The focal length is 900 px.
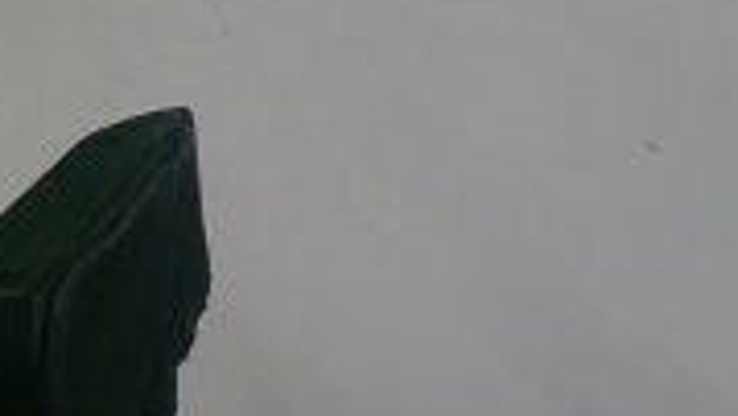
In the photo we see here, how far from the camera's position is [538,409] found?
0.18 m

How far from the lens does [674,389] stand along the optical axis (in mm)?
189

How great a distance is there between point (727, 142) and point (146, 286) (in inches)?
7.95

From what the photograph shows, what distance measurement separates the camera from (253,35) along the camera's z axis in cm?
25.4

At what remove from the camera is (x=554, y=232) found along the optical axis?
21.4cm

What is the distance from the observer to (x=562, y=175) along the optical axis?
22.7cm

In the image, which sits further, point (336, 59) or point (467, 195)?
point (336, 59)

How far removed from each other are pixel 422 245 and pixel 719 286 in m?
0.07

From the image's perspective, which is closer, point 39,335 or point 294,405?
point 39,335

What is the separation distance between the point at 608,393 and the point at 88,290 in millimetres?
139

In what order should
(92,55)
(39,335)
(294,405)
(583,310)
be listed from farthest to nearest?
(92,55) → (583,310) → (294,405) → (39,335)

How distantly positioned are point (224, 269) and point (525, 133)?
88 millimetres

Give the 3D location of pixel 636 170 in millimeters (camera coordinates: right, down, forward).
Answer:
(71, -10, 231)

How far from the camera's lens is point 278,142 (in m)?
0.23

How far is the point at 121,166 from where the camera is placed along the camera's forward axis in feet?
0.28

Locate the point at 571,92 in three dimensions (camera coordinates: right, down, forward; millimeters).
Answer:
(58, -33, 250)

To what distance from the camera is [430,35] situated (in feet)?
0.86

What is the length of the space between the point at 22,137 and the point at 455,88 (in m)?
0.11

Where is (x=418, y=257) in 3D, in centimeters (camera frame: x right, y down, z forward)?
(1.2, 1.1, 20.6)

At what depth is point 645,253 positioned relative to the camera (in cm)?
21.2

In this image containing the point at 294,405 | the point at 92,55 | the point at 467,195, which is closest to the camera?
the point at 294,405

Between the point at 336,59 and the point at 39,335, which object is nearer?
the point at 39,335

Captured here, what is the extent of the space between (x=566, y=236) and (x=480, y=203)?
2.2cm
